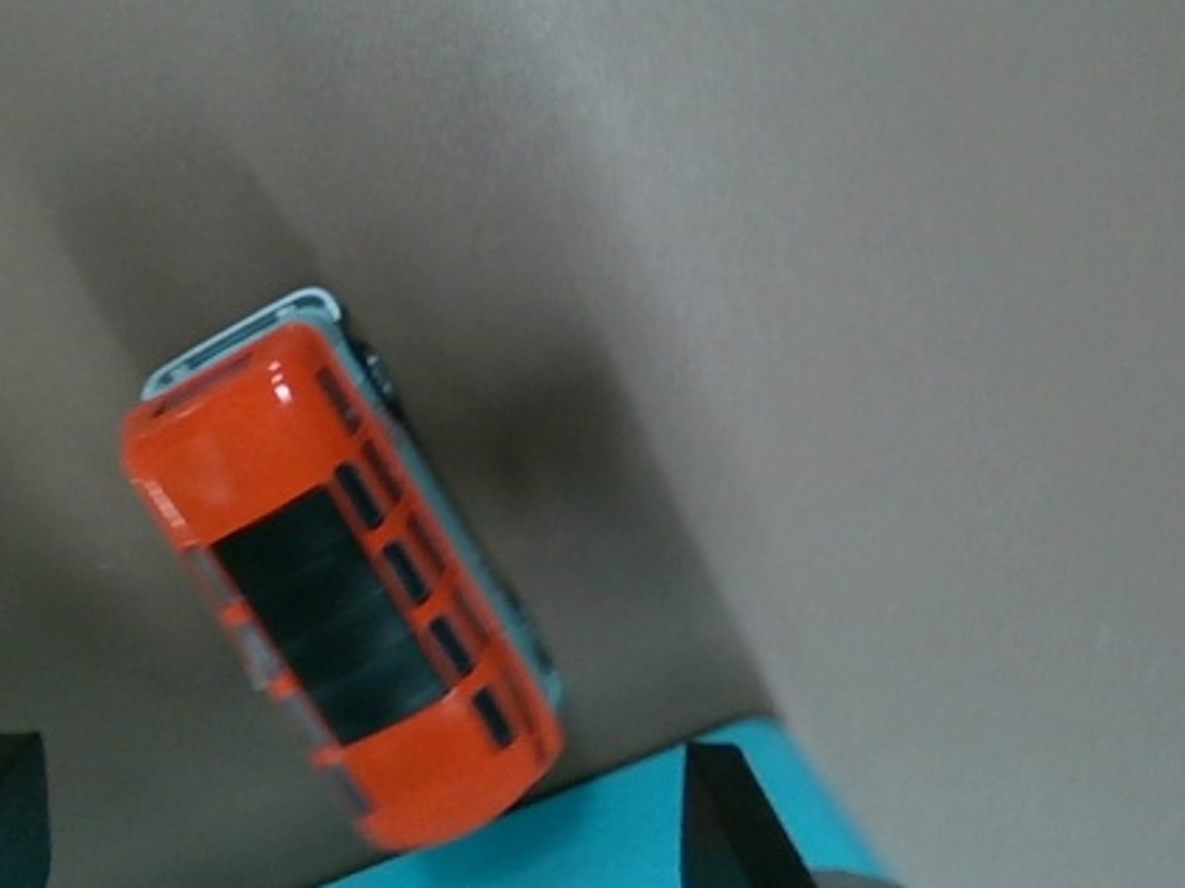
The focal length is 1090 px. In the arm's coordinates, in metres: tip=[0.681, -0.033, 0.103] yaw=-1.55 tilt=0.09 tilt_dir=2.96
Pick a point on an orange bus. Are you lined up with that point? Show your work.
Orange bus: at (357, 595)
Going straight down, the gripper lands at: (394, 624)
Error right in the image ≈ -0.007 m
Error up in the image ≈ 0.006 m
Image right, in the arm's axes = (cos(yaw), sin(yaw)) = (cos(-1.55), sin(-1.55)) = (0.021, -1.000)
Image up, in the arm's axes = (-sin(yaw), cos(yaw)) = (1.000, 0.021)
Move = error right × image right + error up × image up = -0.007 × (0.021, -1.000) + 0.006 × (1.000, 0.021) = (0.006, 0.007) m
Target = tip + move = (0.681, -0.033) + (0.006, 0.007) = (0.687, -0.026) m
Length of the move = √(0.006² + 0.007²) = 0.009 m
Lined up (within 0.02 m)? 0.009 < 0.02, so yes
